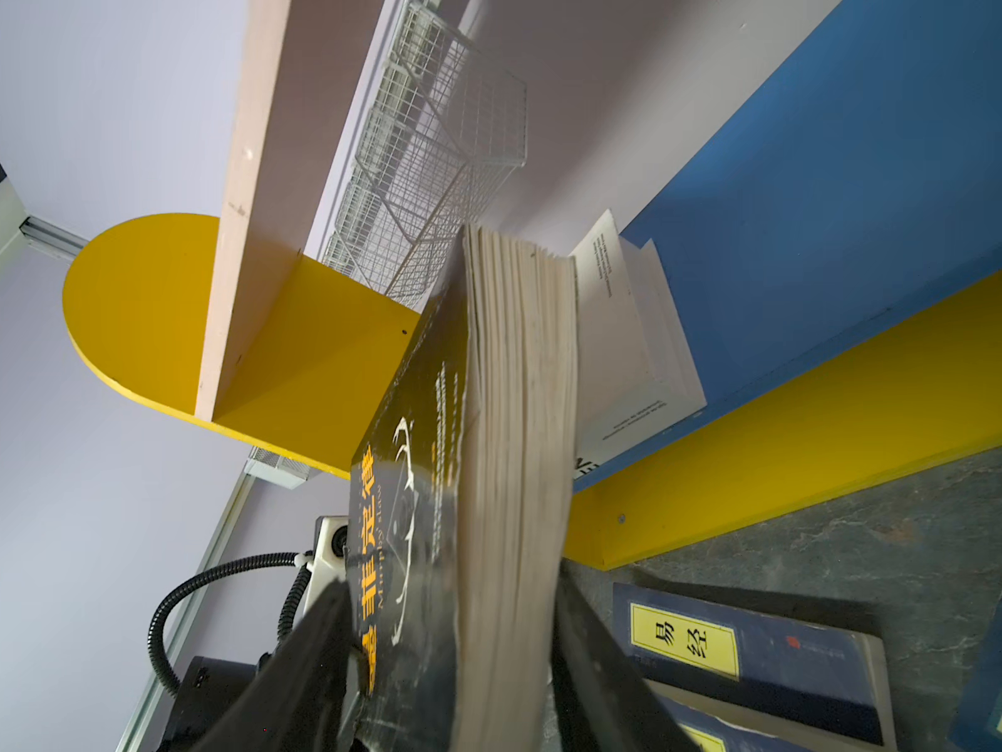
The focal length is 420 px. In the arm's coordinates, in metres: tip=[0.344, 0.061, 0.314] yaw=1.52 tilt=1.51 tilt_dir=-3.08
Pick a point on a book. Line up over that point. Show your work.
Book: at (518, 456)
Going straight down, the gripper lands at: (870, 733)
Gap right in the picture: about 0.040 m, ignoring height (the point only appears left of the landing spot because of the viewpoint)
Gap up in the picture: about 0.005 m
Picture right, in the arm's axes = (cos(yaw), sin(yaw)) = (cos(1.52), sin(1.52)) = (0.051, 0.999)
Picture up, in the arm's axes = (-sin(yaw), cos(yaw)) = (-0.999, 0.051)
Move = gap right * picture right + gap up * picture up = 0.040 * (0.051, 0.999) + 0.005 * (-0.999, 0.051) = (-0.003, 0.040) m
New position = tip + move = (0.344, 0.061) + (-0.003, 0.040) = (0.341, 0.101) m
Distance to move = sqrt((-0.003)^2 + 0.040^2) = 0.040 m
Lined up already (within 0.02 m)? 0.040 >= 0.02, so no
